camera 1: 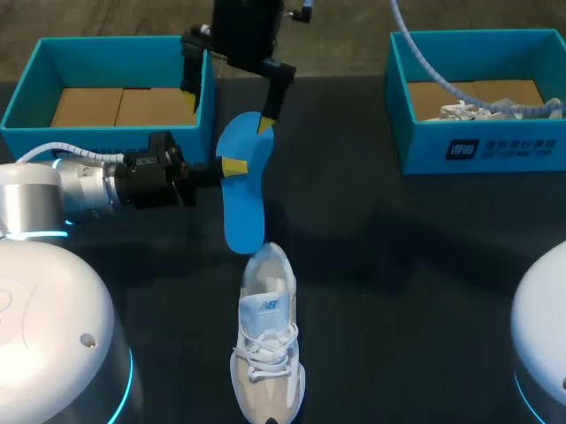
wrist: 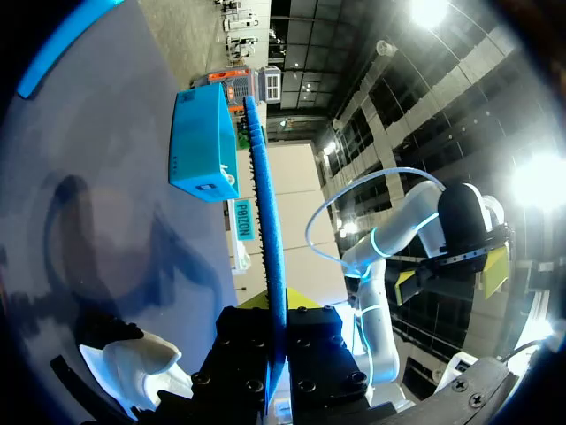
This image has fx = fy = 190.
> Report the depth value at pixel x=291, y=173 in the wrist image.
Approximately 2.71 meters.
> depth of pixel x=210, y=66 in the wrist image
Approximately 3.09 meters.
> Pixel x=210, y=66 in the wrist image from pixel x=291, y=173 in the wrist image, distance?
Approximately 3.40 meters.
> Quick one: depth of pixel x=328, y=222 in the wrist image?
Approximately 2.49 meters.
